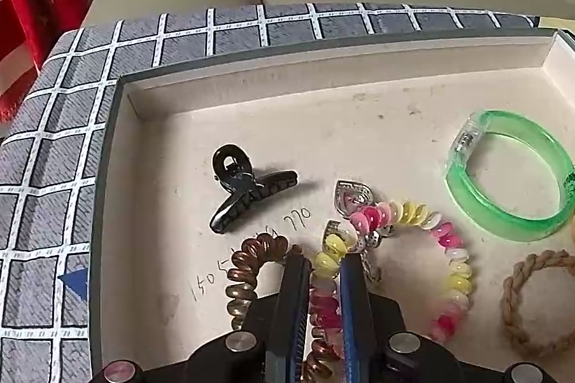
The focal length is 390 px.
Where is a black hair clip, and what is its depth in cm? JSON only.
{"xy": [232, 168], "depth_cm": 17.1}
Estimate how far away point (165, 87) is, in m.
0.20
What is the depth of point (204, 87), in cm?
20.7
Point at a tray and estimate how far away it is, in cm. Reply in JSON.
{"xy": [373, 113], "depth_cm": 21.9}
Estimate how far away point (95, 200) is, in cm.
14.0
